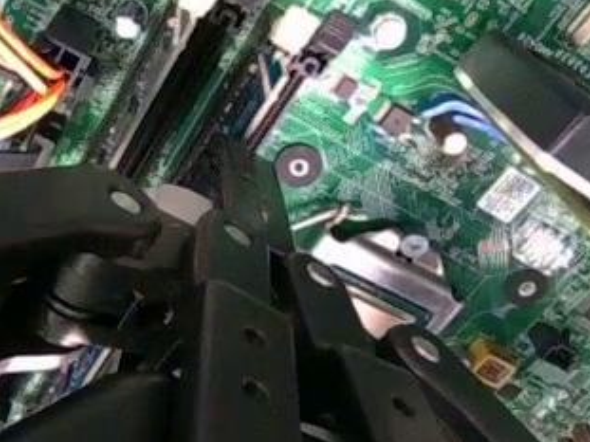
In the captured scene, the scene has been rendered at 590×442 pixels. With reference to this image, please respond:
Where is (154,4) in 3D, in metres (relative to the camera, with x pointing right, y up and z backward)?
(-0.031, 0.048, -0.166)

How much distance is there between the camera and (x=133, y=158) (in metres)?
0.18

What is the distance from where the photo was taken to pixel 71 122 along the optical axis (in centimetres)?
17.7

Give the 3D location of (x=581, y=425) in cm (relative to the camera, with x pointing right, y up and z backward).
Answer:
(8.7, -6.3, -24.6)

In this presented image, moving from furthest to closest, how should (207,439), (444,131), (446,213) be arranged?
1. (446,213)
2. (444,131)
3. (207,439)

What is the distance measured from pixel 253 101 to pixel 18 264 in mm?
76

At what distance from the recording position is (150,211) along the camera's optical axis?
0.392ft

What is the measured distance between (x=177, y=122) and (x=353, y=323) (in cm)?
7.6

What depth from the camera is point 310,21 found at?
0.514 ft

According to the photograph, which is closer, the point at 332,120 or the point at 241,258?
the point at 241,258

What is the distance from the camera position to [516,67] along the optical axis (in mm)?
135

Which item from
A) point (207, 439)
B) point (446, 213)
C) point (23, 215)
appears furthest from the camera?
point (446, 213)

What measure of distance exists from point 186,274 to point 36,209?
26 mm

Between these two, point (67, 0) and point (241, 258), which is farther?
point (67, 0)

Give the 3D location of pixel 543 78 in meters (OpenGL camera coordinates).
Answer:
(0.039, 0.023, -0.129)

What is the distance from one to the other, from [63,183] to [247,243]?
32 millimetres

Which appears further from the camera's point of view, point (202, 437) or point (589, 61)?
point (589, 61)

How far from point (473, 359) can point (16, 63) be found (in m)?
0.15

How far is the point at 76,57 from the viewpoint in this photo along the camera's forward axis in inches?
5.87

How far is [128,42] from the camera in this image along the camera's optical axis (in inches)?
6.64

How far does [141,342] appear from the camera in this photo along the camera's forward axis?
11.1cm

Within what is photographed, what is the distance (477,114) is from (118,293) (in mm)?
97

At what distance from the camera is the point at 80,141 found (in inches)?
7.09
